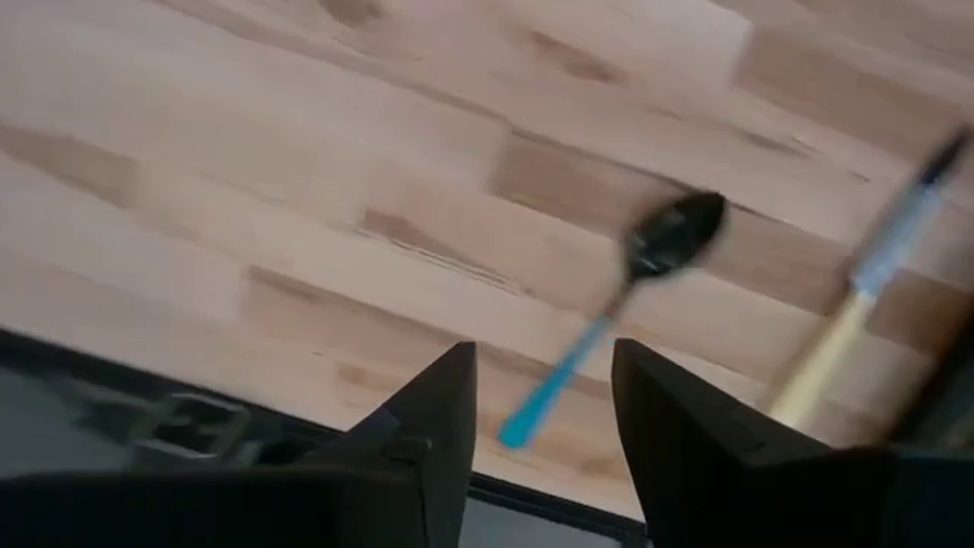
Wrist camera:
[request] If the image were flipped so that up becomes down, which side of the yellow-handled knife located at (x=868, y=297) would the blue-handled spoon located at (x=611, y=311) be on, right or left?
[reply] left
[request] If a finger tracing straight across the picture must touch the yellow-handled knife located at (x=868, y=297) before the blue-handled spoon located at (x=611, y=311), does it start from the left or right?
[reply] right
